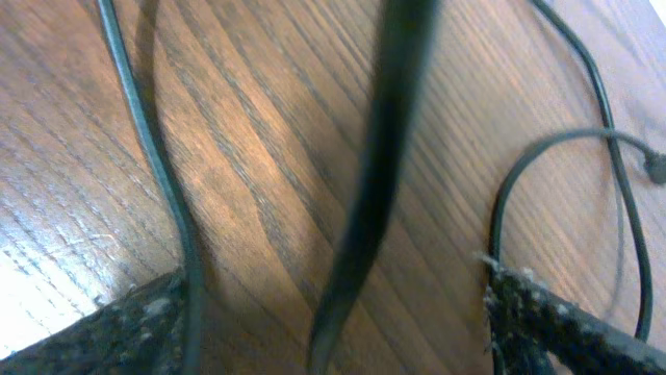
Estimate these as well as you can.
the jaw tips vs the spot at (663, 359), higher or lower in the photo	Higher.
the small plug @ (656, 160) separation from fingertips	9.9 inches.
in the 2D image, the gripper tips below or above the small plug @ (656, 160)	Below.
